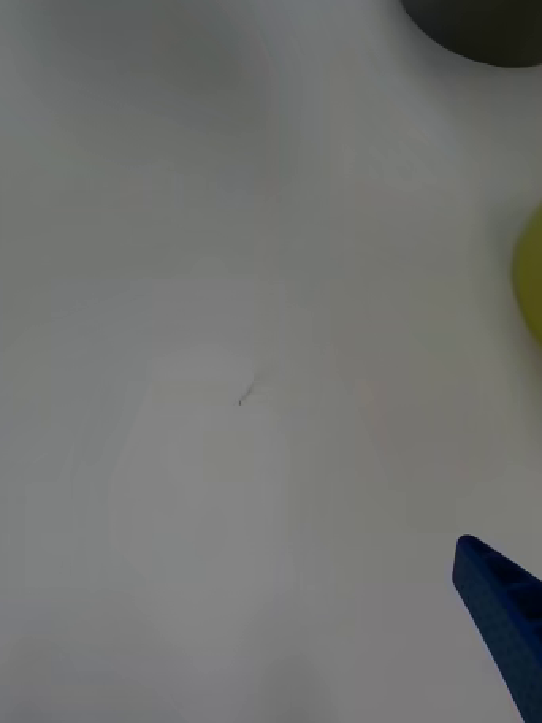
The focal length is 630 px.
Question: How far from the camera would you say pixel (539, 646) is? Measure in centimetres. Just the number.
Answer: 12.4

Question: I want to know how far the white table at (164, 270) is from the camera. Measure in centimetres. Just the number.
Answer: 37.6

Question: how far the white table at (164, 270) from pixel (419, 428)
Measure in centimetres. Just the number.
Answer: 17.8

Question: what is distance of pixel (143, 707) to the camera
Measure in centimetres. Just the number.
Answer: 27.8

Question: how far between pixel (539, 646) and pixel (236, 636)
Measure in centimetres. Just the number.
Answer: 20.4

